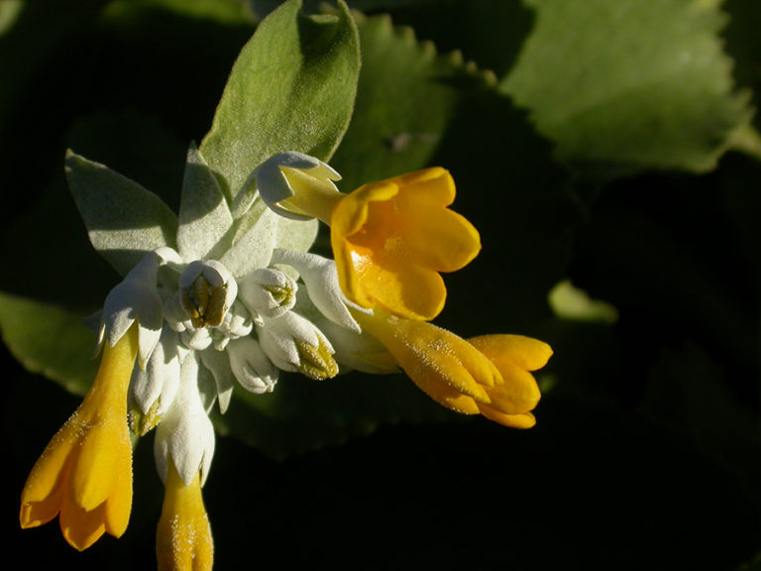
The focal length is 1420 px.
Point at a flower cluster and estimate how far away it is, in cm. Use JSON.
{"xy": [267, 338], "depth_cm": 13.0}
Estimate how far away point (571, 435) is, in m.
0.165
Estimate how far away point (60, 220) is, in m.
0.161
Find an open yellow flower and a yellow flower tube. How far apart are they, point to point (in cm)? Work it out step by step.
Open yellow flower: at (379, 230), depth ≈ 11.4 cm
Yellow flower tube: at (88, 459), depth ≈ 11.4 cm
Gap across the image ≈ 3.0 cm
Depth gap = 11.4 - 11.4 = 0.0 cm
Distance = √(gap across the image² + depth gap²) = √(3.0² + 0.0²) = 3.0 cm
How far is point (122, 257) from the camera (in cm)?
13.1
